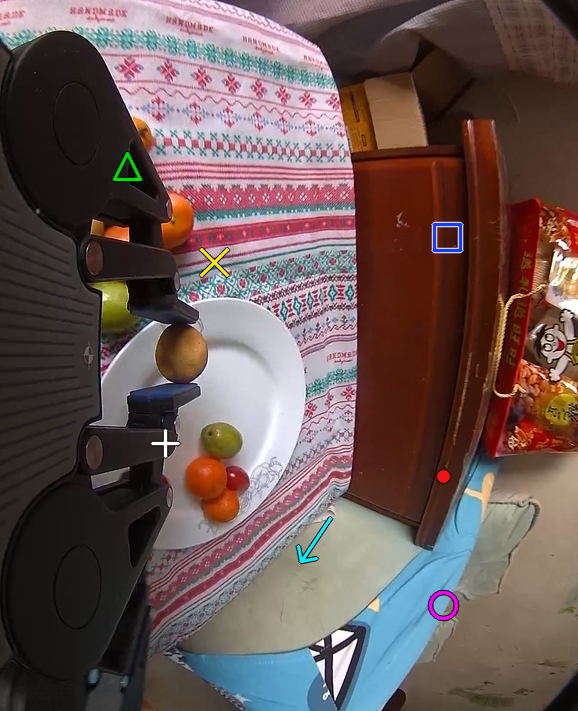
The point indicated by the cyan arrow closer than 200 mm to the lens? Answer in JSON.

{"value": false}

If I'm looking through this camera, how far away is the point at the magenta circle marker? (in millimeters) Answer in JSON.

{"value_mm": 282}

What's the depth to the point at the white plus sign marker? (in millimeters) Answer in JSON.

{"value_mm": 100}

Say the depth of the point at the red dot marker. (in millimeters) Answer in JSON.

{"value_mm": 315}

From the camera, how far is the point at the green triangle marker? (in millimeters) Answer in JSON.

{"value_mm": 66}

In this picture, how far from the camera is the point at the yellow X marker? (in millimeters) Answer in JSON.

{"value_mm": 223}

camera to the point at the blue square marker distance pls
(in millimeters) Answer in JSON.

{"value_mm": 251}

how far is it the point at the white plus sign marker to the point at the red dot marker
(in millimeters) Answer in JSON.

{"value_mm": 330}

